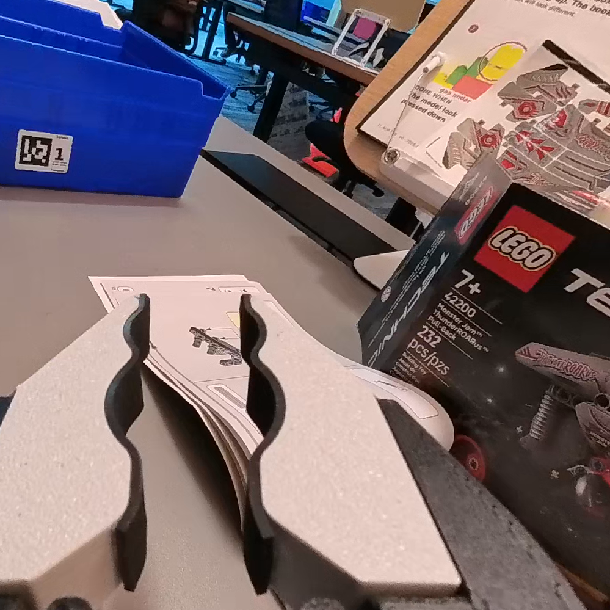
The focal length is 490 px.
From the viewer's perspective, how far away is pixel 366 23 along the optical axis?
1963mm

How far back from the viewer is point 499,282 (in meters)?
0.260

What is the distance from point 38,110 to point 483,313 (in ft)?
1.001

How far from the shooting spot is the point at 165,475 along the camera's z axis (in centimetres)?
19.9

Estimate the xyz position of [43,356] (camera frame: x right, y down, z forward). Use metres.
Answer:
(-0.130, 0.025, 0.221)

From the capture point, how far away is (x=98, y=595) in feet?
0.214

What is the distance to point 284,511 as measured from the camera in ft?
0.233

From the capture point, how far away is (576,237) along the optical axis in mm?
241

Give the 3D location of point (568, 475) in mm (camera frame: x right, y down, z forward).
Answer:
(114, 78, 248)

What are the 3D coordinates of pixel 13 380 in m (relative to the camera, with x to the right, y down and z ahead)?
(-0.134, 0.035, 0.201)

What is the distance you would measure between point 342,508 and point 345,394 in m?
0.028

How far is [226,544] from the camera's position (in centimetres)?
18.7

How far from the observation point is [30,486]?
6.6cm

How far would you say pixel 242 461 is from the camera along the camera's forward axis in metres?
0.192
